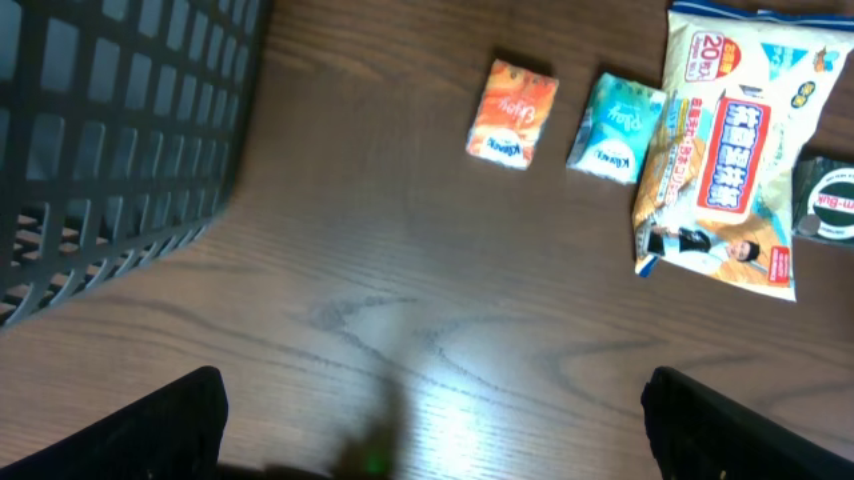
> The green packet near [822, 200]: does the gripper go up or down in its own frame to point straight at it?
down
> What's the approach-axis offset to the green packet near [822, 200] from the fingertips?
24.7 cm
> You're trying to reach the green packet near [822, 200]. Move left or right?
right
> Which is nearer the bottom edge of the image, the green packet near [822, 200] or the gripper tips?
the gripper tips
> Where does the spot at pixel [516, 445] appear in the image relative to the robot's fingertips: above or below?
below
